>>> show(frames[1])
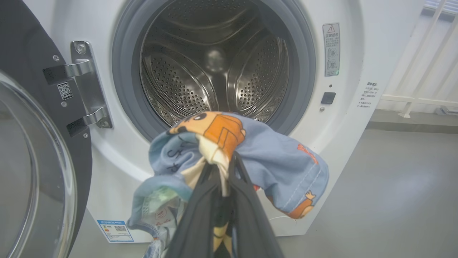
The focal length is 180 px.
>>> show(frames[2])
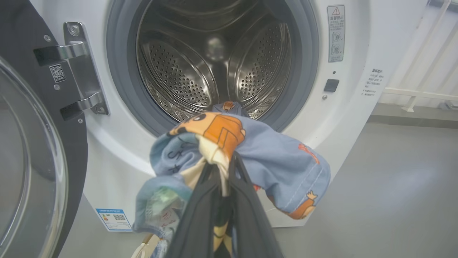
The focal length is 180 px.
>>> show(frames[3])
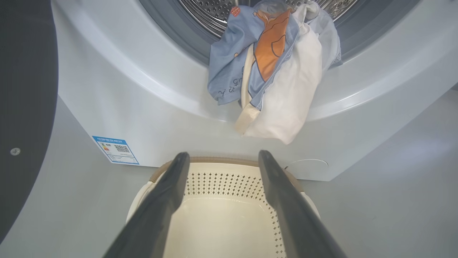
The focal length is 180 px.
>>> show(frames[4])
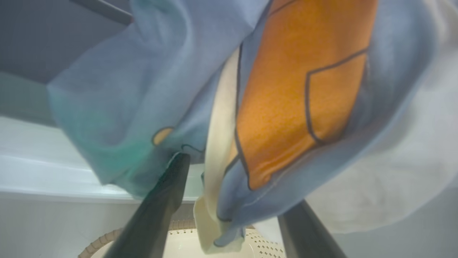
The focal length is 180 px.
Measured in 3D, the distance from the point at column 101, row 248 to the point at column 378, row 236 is 54 cm.
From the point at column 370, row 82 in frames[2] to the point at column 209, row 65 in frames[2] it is 48 cm.
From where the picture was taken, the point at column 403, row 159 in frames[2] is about 90 cm away.
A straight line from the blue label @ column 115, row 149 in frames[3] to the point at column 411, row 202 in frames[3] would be 81 cm long.
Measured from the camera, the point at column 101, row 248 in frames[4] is 19 cm away.
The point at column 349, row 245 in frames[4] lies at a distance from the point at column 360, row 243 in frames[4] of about 3 cm.
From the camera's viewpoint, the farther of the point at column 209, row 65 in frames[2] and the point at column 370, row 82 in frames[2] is the point at column 209, row 65 in frames[2].
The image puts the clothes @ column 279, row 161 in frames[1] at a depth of 11 cm.
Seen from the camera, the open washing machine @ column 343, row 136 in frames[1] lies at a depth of 35 cm.
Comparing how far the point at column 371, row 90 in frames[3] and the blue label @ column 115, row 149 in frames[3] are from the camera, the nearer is the point at column 371, row 90 in frames[3].
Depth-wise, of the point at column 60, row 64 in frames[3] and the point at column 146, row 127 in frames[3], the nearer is the point at column 60, row 64 in frames[3].
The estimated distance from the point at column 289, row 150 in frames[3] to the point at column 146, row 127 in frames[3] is 29 cm.
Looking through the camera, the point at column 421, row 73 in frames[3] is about 22 cm away.
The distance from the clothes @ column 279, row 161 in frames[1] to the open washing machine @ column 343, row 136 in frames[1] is 31 cm.
